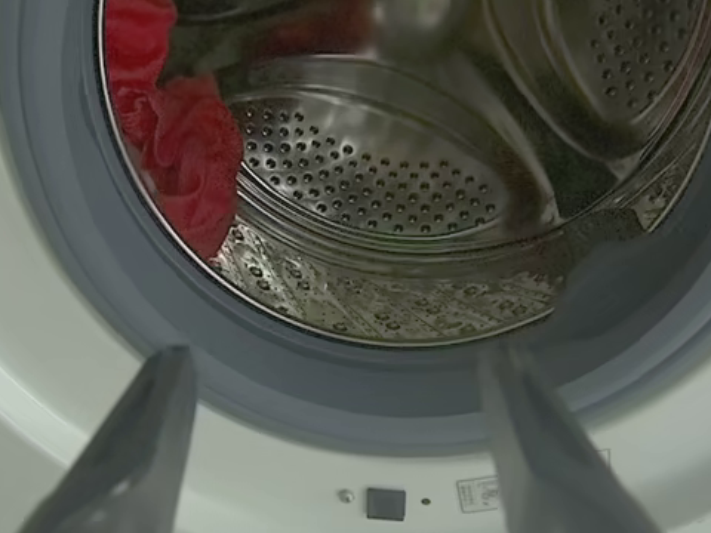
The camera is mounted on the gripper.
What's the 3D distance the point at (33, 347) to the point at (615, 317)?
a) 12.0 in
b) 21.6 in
a) 12.0 in
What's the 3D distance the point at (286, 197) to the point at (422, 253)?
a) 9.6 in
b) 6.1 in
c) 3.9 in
b) 6.1 in
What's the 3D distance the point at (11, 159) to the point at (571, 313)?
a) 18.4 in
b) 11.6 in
b) 11.6 in
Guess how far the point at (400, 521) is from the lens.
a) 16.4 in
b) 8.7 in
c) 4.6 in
a) 16.4 in
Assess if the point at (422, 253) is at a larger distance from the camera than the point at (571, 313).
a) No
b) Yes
b) Yes
